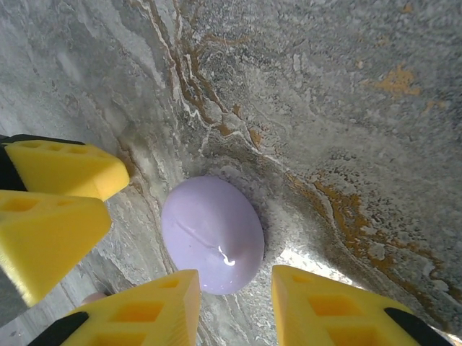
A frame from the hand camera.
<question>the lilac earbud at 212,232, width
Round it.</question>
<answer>Close to 4 cm.</answer>
